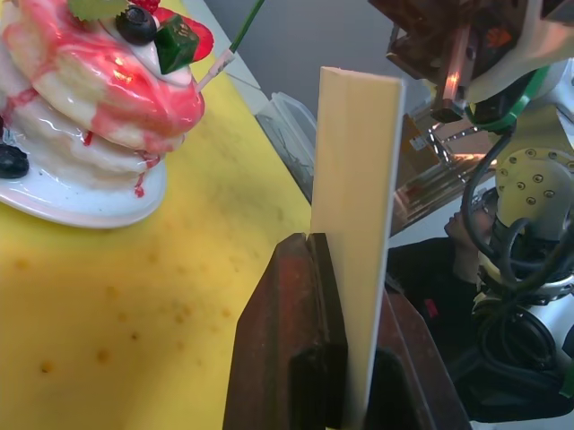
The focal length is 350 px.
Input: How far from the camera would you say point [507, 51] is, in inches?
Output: 6.4 in
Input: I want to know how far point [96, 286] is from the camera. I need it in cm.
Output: 14.9 cm
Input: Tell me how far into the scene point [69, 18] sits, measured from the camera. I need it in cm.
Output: 12.6 cm
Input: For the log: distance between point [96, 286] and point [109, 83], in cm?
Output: 8.3 cm
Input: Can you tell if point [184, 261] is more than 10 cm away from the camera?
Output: Yes
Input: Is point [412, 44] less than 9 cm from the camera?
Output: No
